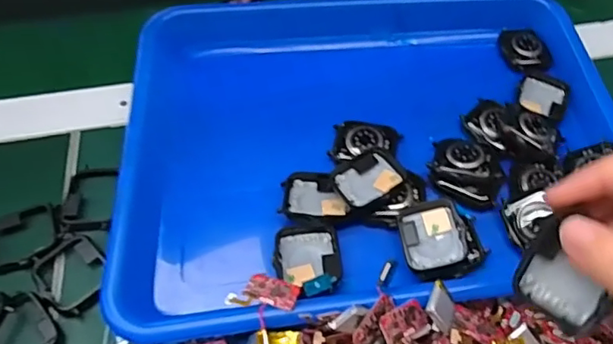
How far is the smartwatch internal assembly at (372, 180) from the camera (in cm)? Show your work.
Endpoints: (340, 195), (395, 162)
Real span ≈ 4.1 cm
Span in pixels = √((395 - 340)² + (195 - 162)²) = 64 px
Focal length ≈ 550 px
Distance = focal length × real span / span in pixels = 550 × 4.1 / 64 = 35.2 cm
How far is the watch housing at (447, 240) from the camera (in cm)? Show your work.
Endpoints: (423, 202), (454, 278)
Real span ≈ 4.9 cm
Span in pixels = √((454 - 423)² + (278 - 202)²) = 82 px
Distance = focal length × real span / span in pixels = 550 × 4.9 / 82 = 32.9 cm
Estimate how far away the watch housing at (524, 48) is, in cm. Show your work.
Endpoints: (498, 50), (549, 50)
Real span ≈ 4.0 cm
Span in pixels = 549 - 498 = 51 px
Distance = focal length × real span / span in pixels = 550 × 4.0 / 51 = 43.1 cm
